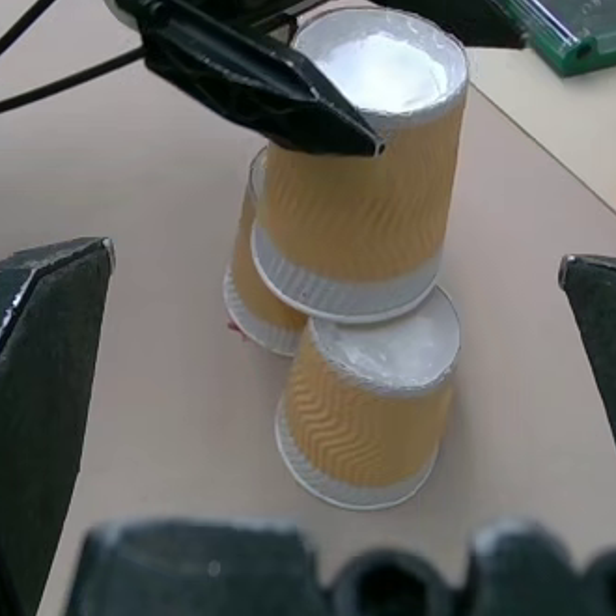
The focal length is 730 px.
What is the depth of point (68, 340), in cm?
8.3
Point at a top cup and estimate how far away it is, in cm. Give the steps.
Position in the image: (348, 236)
Edges: (332, 320), (392, 12)
Size in the image = √((392 − 332)² + (320 − 12)²) = 314 px
Actual size ≈ 10.9 cm
Distance = focal length × actual size ÷ size in the image = 730 × 10.9 ÷ 314 = 25.3 cm
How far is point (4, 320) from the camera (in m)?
0.069
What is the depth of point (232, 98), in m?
0.201
